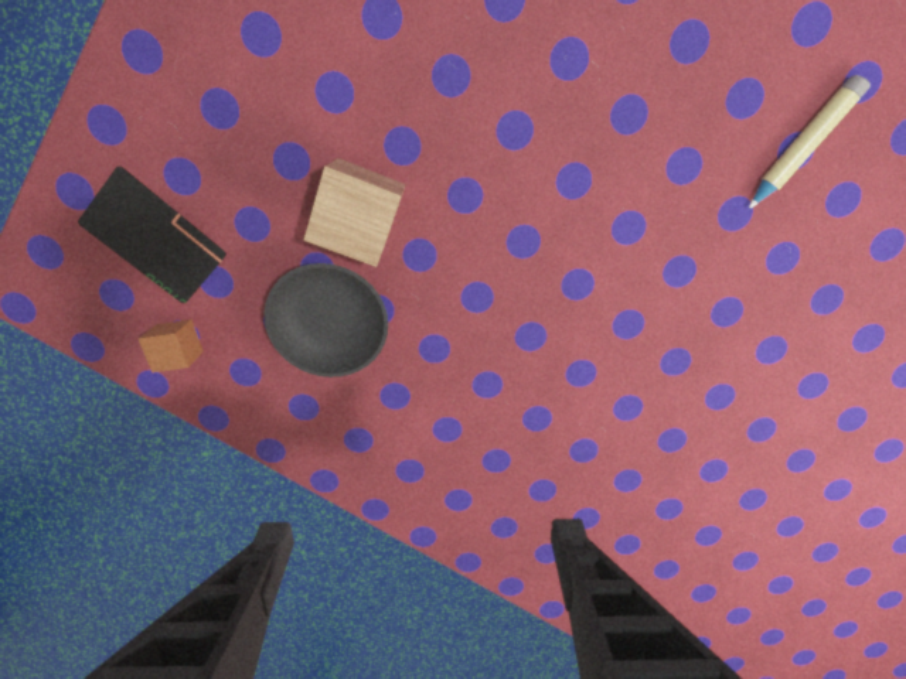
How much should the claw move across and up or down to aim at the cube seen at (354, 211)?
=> 4.9 cm left, 3.8 cm up.
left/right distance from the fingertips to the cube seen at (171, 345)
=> 18.7 cm left.
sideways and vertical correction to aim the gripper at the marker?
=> 23.9 cm right, 7.6 cm up.
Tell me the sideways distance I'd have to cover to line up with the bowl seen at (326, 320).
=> 8.3 cm left.
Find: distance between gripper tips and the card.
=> ~32.7 cm.
